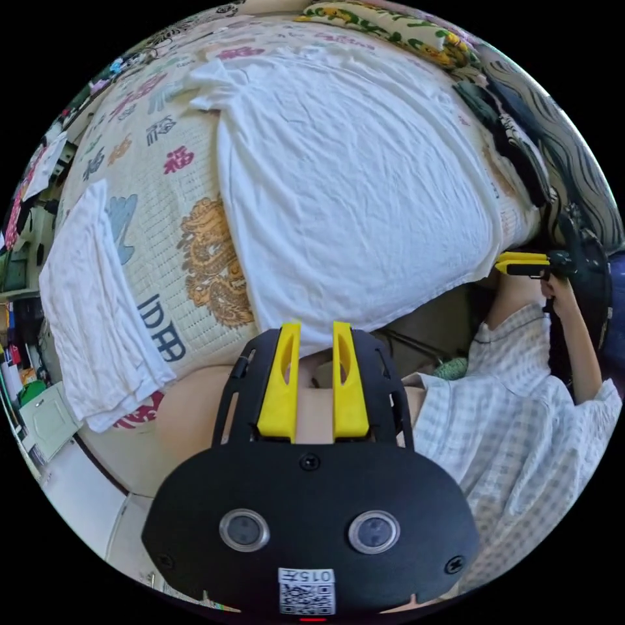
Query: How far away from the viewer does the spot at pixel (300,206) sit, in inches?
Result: roughly 8.4 inches
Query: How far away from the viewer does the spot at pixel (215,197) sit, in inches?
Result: roughly 7.7 inches
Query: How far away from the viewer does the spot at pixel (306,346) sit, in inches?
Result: roughly 10.1 inches
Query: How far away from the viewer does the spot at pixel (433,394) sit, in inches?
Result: roughly 8.7 inches
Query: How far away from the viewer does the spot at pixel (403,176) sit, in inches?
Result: roughly 8.8 inches
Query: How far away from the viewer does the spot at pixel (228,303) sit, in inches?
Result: roughly 8.6 inches
